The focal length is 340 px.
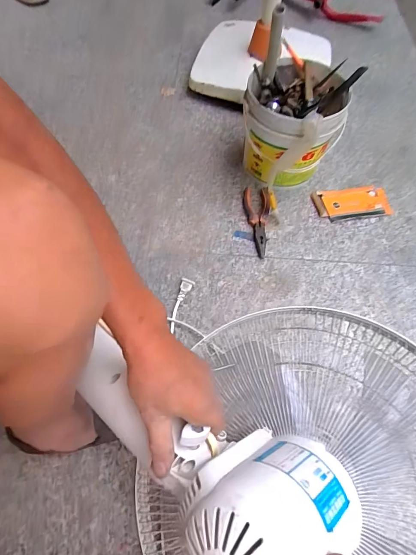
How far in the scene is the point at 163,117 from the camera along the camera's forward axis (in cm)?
88.0

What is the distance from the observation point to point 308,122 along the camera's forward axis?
1.934 feet

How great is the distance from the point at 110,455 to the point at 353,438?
1.138 feet

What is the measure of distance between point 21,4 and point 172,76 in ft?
1.851

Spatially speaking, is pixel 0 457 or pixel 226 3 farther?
pixel 226 3

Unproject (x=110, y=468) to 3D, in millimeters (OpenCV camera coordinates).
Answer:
(-144, 284, 504)

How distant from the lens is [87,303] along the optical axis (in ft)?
0.611

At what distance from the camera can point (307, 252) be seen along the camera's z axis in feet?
2.251

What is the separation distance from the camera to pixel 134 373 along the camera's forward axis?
0.298 meters

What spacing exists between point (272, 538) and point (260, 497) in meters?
0.025

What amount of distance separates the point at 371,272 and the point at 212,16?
3.067 ft

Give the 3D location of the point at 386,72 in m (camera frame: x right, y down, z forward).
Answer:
(0.499, -0.573, 0.949)

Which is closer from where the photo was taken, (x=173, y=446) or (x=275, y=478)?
(x=275, y=478)

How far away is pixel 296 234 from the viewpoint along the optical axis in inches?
27.97

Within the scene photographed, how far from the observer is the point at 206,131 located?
2.847 feet

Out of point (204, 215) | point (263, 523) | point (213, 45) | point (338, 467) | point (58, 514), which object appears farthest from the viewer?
point (213, 45)

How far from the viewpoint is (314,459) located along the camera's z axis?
0.301m

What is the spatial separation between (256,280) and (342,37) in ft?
2.742

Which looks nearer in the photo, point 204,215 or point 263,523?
point 263,523

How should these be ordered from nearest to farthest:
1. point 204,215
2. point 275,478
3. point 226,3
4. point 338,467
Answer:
point 275,478 → point 338,467 → point 204,215 → point 226,3

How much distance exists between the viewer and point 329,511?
10.21 inches

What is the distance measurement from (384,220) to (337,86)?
28.3cm

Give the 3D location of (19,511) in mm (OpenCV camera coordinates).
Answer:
(-262, 325, 471)
